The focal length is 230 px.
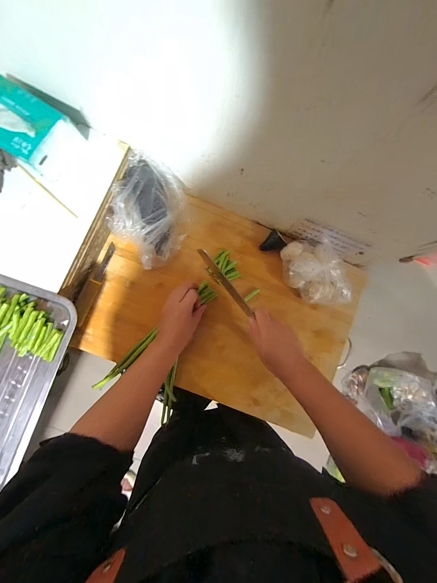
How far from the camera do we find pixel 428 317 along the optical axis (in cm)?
133.2

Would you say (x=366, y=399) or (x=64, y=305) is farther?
(x=366, y=399)

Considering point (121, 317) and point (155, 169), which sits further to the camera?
point (121, 317)

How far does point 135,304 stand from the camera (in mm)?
476

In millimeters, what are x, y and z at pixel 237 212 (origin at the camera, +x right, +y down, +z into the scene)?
(43, -176, 507)

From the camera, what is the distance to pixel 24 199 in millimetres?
386

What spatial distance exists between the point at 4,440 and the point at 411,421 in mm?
1533

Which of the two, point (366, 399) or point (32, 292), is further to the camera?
point (366, 399)

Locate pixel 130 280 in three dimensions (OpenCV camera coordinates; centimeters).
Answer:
(-18.6, -2.3, 47.5)

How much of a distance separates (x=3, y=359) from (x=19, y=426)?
0.11 meters

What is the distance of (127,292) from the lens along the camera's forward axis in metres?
0.47

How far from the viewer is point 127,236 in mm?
425

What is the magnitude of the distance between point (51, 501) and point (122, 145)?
0.50 meters

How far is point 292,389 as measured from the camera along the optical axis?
343 mm

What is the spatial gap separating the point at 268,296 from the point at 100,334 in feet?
1.21

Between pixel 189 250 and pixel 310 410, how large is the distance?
358mm

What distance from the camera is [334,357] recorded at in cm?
49.6

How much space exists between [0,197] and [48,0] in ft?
0.98

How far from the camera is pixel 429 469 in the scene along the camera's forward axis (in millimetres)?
916

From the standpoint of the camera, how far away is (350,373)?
1192mm

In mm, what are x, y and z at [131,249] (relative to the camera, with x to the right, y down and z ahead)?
(-185, -88, 477)
